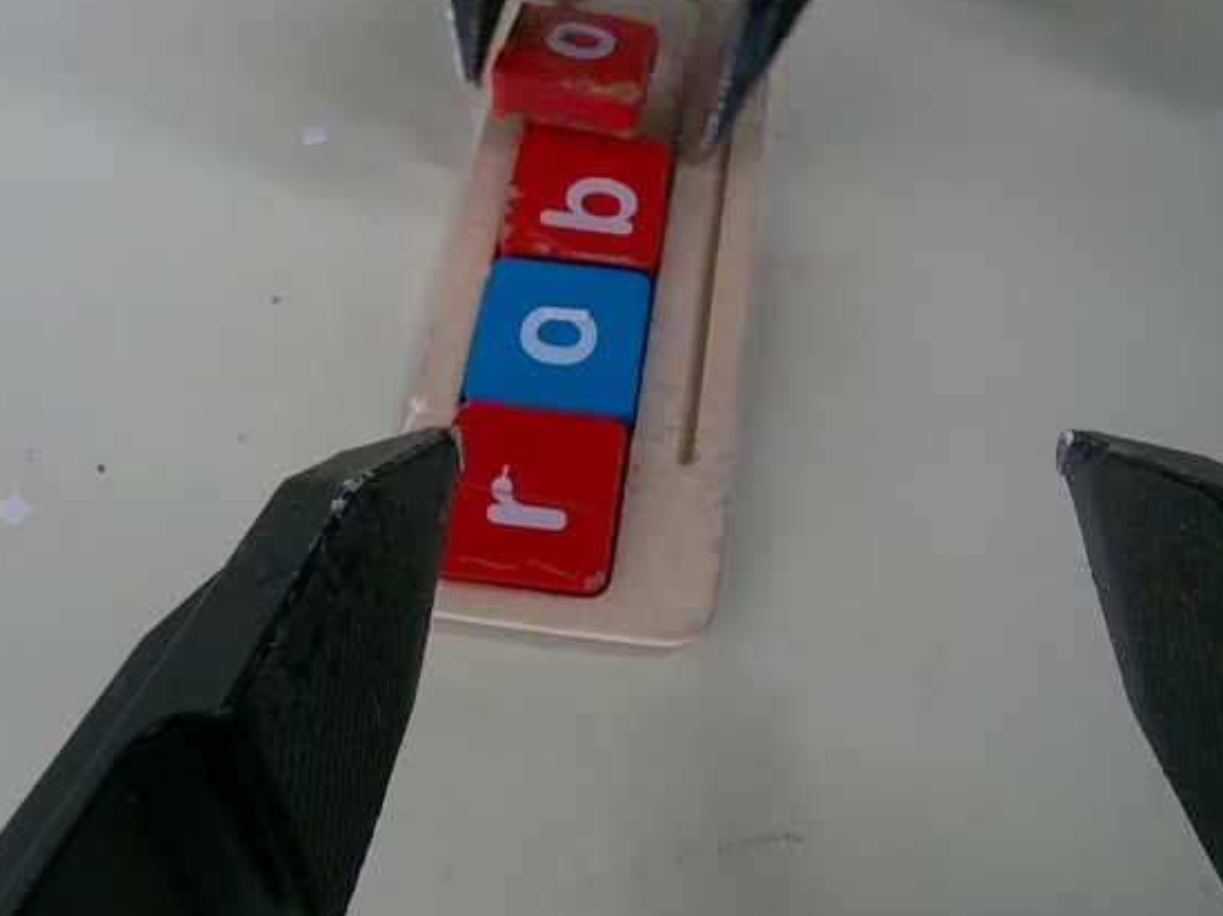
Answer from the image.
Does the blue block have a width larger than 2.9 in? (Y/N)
N.

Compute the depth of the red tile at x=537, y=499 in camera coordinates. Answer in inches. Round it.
About 6 in.

